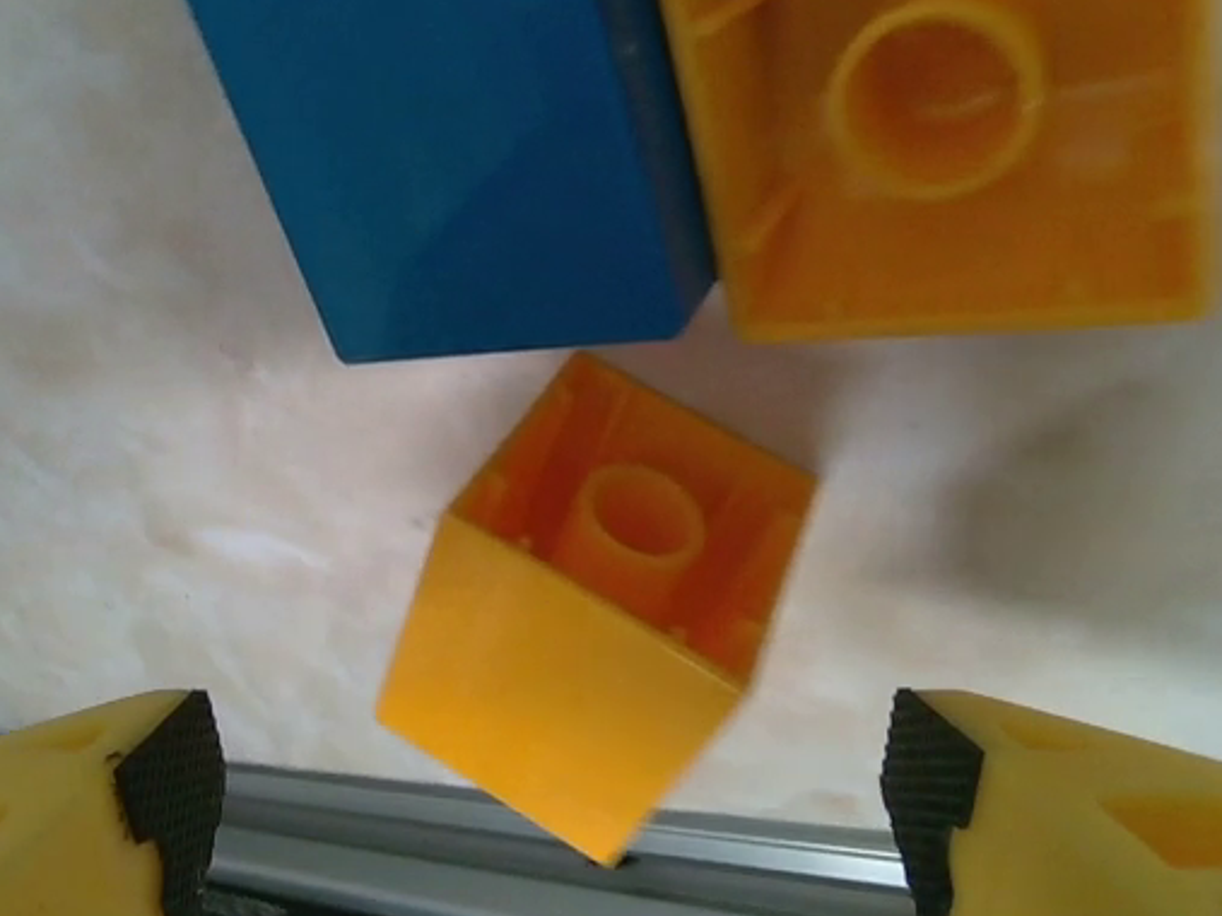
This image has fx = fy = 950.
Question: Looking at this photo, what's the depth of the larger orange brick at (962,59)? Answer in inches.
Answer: 2.5

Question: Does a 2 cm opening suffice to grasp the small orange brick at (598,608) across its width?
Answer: Nope.

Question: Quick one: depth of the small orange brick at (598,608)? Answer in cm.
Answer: 8.4

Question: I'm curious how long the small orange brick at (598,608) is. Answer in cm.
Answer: 4.8

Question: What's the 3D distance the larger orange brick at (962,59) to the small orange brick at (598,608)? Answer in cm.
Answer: 5.2

